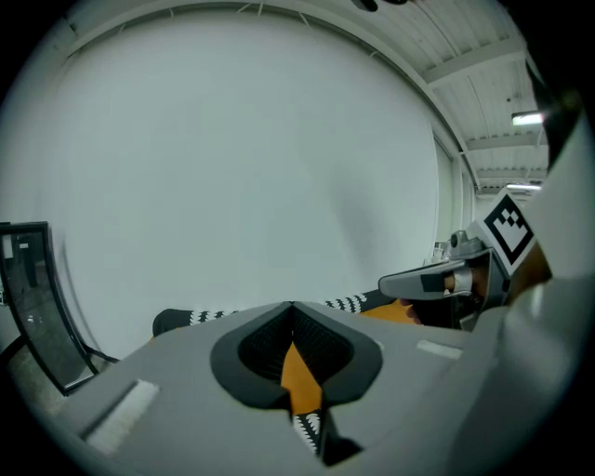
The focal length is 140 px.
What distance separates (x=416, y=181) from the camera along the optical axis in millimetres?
924

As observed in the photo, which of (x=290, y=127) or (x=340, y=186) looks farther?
(x=340, y=186)

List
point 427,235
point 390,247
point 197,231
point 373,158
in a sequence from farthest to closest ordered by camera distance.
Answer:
point 427,235, point 390,247, point 373,158, point 197,231

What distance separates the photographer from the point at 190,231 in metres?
0.463

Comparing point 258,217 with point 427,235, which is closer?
point 258,217

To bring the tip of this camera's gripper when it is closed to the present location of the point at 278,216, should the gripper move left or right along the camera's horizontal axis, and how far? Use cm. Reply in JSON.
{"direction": "left", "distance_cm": 8.7}

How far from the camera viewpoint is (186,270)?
47.1 cm

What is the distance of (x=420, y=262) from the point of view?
3.627 feet

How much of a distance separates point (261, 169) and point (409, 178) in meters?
1.103

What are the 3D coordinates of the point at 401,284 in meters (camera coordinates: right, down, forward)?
(0.102, 0.046, 0.116)

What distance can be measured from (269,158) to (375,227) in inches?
27.01

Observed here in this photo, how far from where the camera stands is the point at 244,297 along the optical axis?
564 millimetres

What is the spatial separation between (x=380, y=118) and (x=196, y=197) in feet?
3.995

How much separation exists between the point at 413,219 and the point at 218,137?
137.7cm

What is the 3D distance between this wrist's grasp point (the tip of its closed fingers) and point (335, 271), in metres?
0.639

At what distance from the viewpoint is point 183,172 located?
1.395 ft

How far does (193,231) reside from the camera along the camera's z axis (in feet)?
1.538

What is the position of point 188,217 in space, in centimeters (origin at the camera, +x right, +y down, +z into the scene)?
(-41.7, -8.1, 45.5)

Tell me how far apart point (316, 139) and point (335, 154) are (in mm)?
118

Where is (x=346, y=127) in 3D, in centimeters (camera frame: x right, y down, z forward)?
(27.0, -61.2, 63.5)

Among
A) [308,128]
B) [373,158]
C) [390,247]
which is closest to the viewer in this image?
[308,128]

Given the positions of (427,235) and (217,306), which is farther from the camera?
(427,235)

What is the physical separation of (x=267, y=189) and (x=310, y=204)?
199 millimetres

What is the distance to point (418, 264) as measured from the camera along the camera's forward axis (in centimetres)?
109.2

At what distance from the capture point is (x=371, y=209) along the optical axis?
2.463 ft

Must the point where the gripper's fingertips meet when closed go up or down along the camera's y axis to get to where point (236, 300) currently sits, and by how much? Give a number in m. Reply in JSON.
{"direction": "down", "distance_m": 0.218}

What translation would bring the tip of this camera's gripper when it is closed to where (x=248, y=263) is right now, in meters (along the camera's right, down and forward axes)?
(-0.209, 0.051, 0.446)
